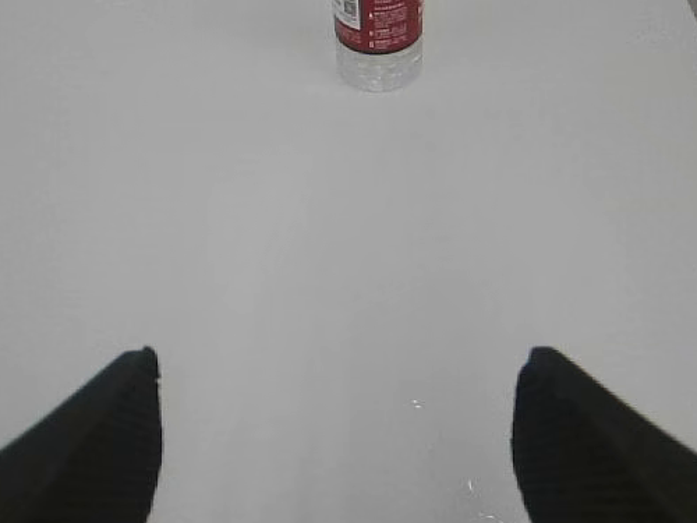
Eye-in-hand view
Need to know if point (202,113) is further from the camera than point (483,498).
yep
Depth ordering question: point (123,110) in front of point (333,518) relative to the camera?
nope
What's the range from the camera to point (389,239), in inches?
16.1 in
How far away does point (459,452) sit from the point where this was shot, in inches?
13.0 in
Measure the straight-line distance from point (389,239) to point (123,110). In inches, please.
8.9 in
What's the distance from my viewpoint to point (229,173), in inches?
17.6 in
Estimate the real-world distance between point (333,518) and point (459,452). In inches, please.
2.6 in
